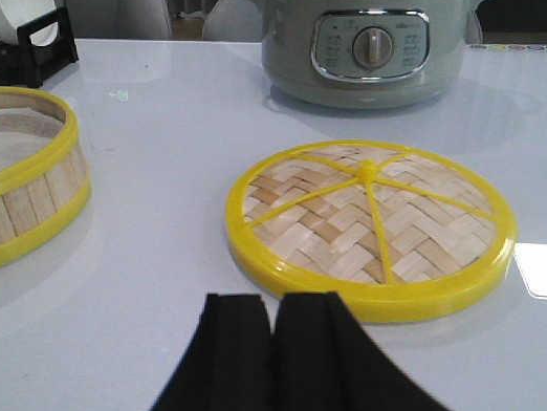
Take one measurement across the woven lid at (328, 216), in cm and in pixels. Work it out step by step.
Physical span ≈ 21.1 cm
Edges: (233, 188), (505, 268)
Apparent span = √((505 − 233)² + (268 − 188)²) = 284 px
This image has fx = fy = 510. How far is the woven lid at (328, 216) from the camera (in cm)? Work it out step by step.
Distance from the camera = focal length × physical span ÷ apparent span = 510 × 21.1 ÷ 284 = 37.9 cm
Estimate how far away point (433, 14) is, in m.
0.534
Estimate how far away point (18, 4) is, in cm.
69.6
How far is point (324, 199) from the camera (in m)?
0.384
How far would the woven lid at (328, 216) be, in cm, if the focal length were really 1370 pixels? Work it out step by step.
Distance from the camera = focal length × physical span ÷ apparent span = 1370 × 21.1 ÷ 284 = 101.8 cm
